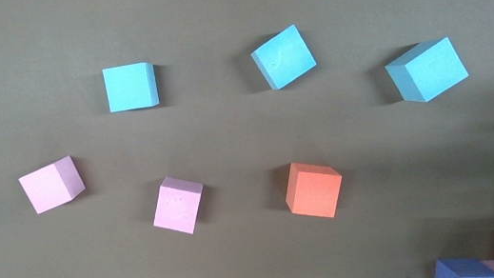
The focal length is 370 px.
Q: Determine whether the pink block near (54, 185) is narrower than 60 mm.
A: no
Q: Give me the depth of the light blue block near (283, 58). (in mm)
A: 482
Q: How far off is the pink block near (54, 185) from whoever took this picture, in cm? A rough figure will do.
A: 54
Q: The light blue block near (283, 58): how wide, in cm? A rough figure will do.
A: 6
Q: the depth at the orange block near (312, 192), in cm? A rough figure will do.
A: 52
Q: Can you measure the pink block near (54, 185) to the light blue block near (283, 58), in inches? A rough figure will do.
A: 14
